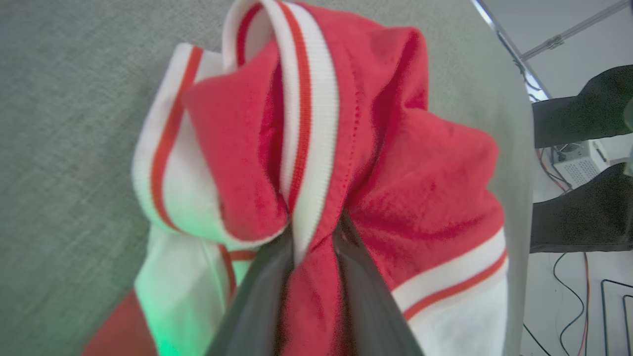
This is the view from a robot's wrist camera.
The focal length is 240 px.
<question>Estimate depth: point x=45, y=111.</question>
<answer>~0.073 m</answer>
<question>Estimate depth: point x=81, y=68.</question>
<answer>~0.080 m</answer>
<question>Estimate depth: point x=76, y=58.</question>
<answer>~0.080 m</answer>
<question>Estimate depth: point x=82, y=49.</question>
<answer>~0.081 m</answer>
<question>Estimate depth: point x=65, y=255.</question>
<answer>~0.067 m</answer>
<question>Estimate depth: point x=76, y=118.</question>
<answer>~0.076 m</answer>
